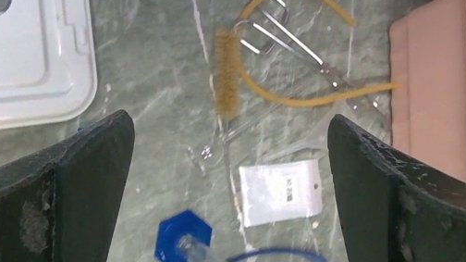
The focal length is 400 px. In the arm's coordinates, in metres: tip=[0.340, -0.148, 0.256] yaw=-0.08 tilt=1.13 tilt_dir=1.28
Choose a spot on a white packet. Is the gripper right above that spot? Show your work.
White packet: at (280, 187)
Spot straight below the gripper: (128, 137)
Gap right in the image ≈ 0.158 m
Gap up in the image ≈ -0.047 m
Image right, in the arm's axes = (cos(yaw), sin(yaw)) = (cos(-0.08), sin(-0.08)) = (0.997, -0.080)
Image up, in the arm's axes = (-sin(yaw), cos(yaw)) = (0.080, 0.997)
Move = gap right × image right + gap up × image up = 0.158 × (0.997, -0.080) + (-0.047) × (0.080, 0.997) = (0.154, -0.059) m
Target = tip + move = (0.340, -0.148) + (0.154, -0.059) = (0.494, -0.207) m
Distance to move = √(0.154² + (-0.059)²) = 0.165 m
Lined up (within 0.02 m)? 0.165 ≥ 0.02, so no
